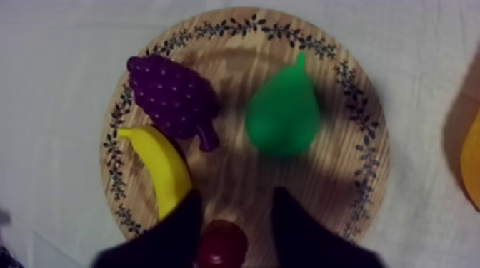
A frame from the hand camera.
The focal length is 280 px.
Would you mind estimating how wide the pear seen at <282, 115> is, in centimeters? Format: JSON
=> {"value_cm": 5.9}
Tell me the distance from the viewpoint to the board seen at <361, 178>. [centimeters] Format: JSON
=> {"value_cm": 23.6}
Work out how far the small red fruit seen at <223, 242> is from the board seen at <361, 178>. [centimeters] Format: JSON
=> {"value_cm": 13.6}
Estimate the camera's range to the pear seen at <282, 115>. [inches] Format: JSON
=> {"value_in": 8.2}
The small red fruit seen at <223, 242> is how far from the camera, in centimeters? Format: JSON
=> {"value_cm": 22.8}
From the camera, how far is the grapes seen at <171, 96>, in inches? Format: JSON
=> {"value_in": 9.3}
